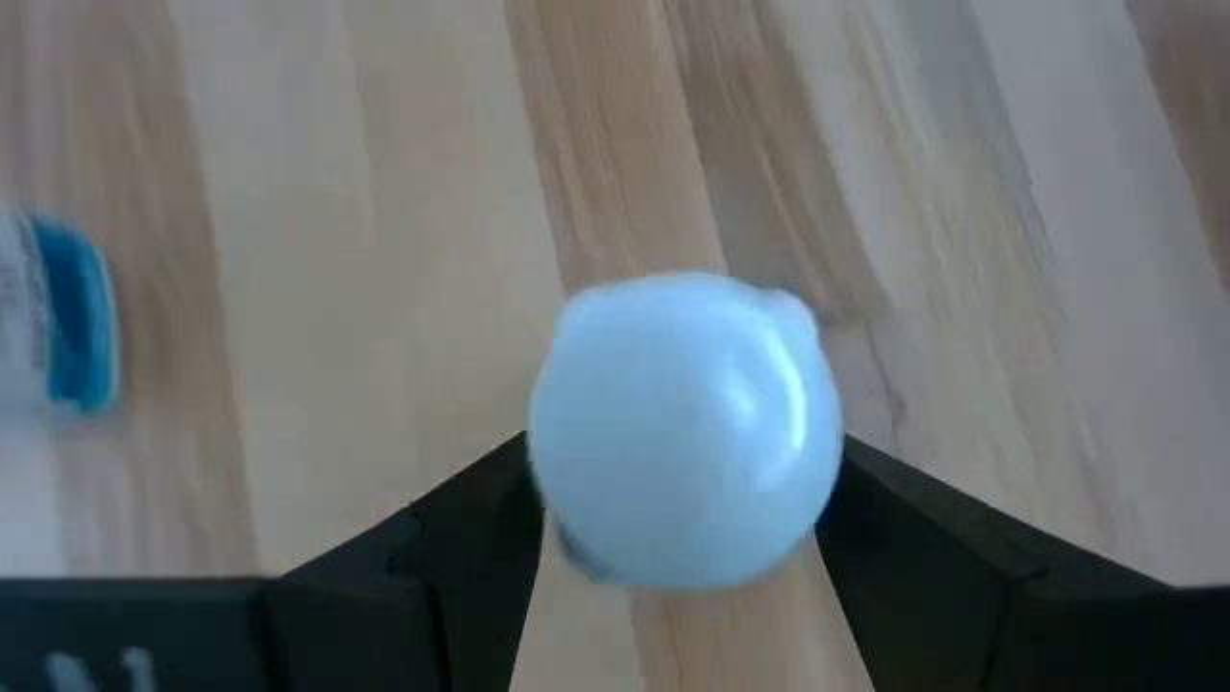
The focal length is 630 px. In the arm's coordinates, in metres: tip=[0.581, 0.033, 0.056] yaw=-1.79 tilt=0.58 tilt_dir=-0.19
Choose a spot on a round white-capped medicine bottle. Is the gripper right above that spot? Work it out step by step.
Round white-capped medicine bottle: at (685, 427)
Going straight down, the gripper lands at: (681, 456)
Offset right in the picture ≈ -0.002 m
Offset up in the picture ≈ 0.001 m
Picture right, in the arm's axes = (cos(yaw), sin(yaw)) = (cos(-1.79), sin(-1.79)) = (-0.217, -0.976)
Picture up, in the arm's axes = (-sin(yaw), cos(yaw)) = (0.976, -0.217)
Move = offset right × picture right + offset up × picture up = -0.002 × (-0.217, -0.976) + 0.001 × (0.976, -0.217) = (0.001, 0.002) m
Target = tip + move = (0.581, 0.033) + (0.001, 0.002) = (0.582, 0.035) m
Distance to move = √(0.001² + 0.002²) = 0.002 m
Lined up (within 0.02 m)? 0.002 < 0.02, so yes
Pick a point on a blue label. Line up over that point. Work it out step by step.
Blue label: at (60, 318)
Going straight down, the gripper lands at: (681, 456)
Offset right in the picture ≈ -0.137 m
Offset up in the picture ≈ 0.031 m
Picture right, in the arm's axes = (cos(yaw), sin(yaw)) = (cos(-1.79), sin(-1.79)) = (-0.217, -0.976)
Picture up, in the arm's axes = (-sin(yaw), cos(yaw)) = (0.976, -0.217)
Move = offset right × picture right + offset up × picture up = -0.137 × (-0.217, -0.976) + 0.031 × (0.976, -0.217) = (0.060, 0.127) m
Target = tip + move = (0.581, 0.033) + (0.060, 0.127) = (0.641, 0.160) m
Distance to move = √(0.060² + 0.127²) = 0.140 m
Lined up before moving (within 0.02 m)? 0.140 ≥ 0.02, so no
